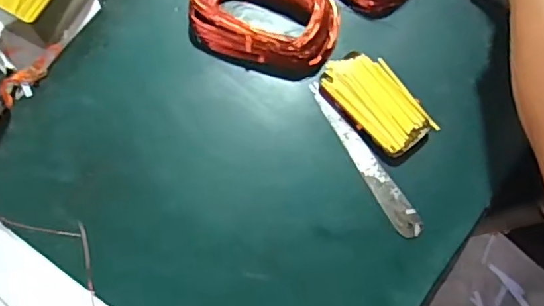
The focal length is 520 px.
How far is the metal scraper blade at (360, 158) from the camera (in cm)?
64.1
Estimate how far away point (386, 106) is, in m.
0.639
